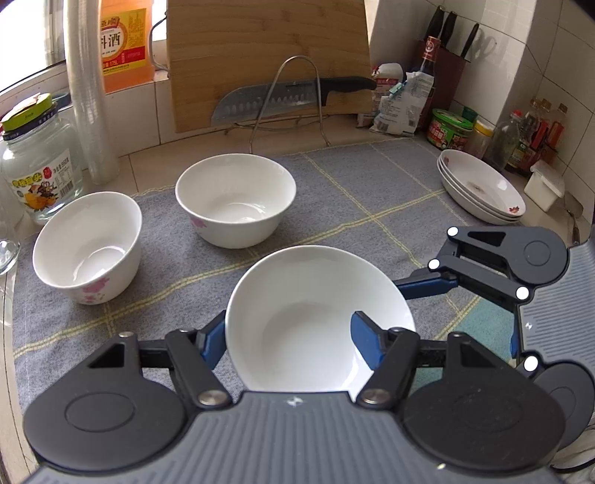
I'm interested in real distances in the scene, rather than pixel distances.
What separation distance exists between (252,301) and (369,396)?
0.330 feet

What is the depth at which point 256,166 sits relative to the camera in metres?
0.281

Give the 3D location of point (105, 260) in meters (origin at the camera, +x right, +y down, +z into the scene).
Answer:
(-0.180, 0.010, 0.220)

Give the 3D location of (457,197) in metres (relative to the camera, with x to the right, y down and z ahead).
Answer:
(0.248, -0.080, 0.365)

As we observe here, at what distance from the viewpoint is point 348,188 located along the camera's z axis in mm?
357

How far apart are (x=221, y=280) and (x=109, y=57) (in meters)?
0.340

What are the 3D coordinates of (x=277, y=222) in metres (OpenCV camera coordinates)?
(-0.015, -0.025, 0.243)

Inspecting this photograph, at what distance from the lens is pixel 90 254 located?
21.9 cm

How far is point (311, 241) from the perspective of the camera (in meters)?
0.281

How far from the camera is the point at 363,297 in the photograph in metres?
0.169

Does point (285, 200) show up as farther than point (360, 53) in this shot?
No

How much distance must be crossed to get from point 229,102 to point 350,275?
10.93 inches

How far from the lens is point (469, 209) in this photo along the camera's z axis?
0.357 m

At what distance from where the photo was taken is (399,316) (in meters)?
0.153

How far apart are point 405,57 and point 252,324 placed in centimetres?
69.3

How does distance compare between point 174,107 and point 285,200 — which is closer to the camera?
point 285,200

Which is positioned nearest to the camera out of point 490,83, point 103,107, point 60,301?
point 60,301

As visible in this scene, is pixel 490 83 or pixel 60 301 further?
pixel 490 83

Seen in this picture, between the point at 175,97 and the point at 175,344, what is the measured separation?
309mm

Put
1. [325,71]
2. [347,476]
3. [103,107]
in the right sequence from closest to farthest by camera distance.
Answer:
[347,476] → [103,107] → [325,71]

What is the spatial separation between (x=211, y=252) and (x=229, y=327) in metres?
0.135

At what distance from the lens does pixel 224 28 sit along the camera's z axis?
266mm

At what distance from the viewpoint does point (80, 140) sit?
25.2 centimetres
